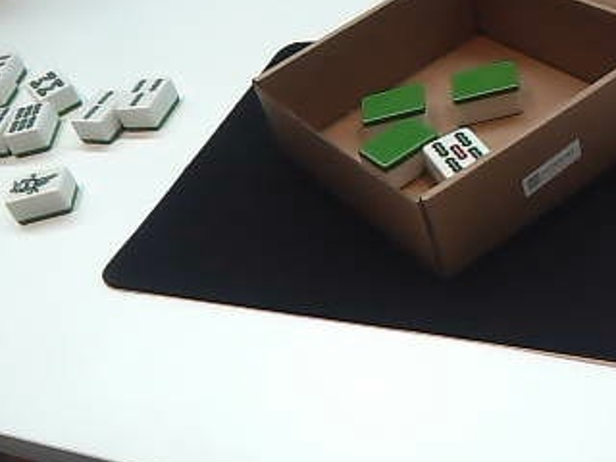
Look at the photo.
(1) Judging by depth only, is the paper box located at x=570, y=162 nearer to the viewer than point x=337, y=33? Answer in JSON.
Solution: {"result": true}
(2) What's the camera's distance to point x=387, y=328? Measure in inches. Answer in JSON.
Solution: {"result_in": 19}
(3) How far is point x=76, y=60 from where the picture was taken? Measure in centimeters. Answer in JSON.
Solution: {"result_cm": 87}
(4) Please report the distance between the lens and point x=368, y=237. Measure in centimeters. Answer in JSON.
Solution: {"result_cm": 54}
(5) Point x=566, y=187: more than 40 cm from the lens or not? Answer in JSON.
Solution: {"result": true}
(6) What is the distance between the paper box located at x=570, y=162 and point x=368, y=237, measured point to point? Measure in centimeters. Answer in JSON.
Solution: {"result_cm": 13}
